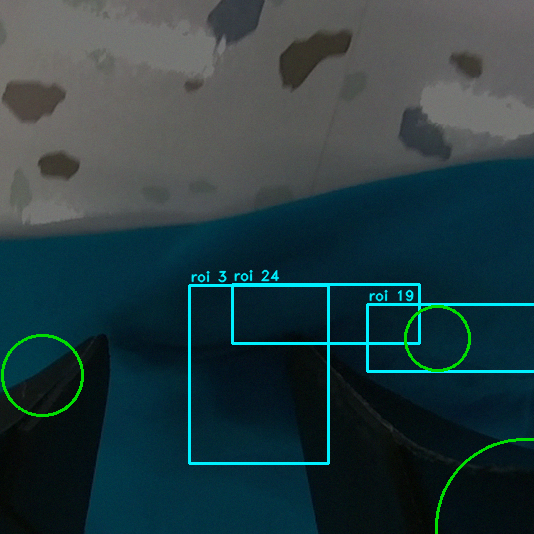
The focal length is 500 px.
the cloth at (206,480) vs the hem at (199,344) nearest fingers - The hem.
